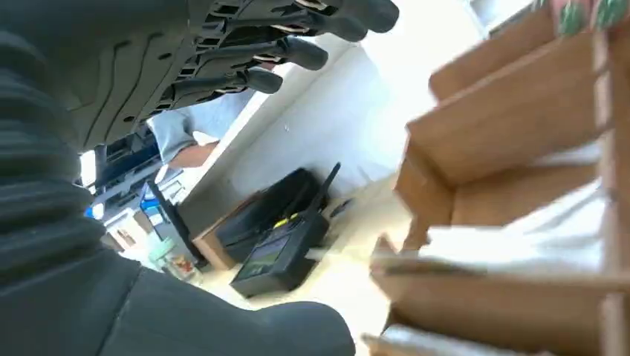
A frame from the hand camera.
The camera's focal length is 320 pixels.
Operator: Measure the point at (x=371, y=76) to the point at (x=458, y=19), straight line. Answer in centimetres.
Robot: 18.3 cm
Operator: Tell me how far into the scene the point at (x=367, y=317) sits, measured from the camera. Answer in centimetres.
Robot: 27.6 cm
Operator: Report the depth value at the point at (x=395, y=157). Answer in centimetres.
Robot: 61.4 cm
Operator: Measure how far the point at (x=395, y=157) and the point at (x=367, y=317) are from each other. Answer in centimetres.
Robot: 39.1 cm
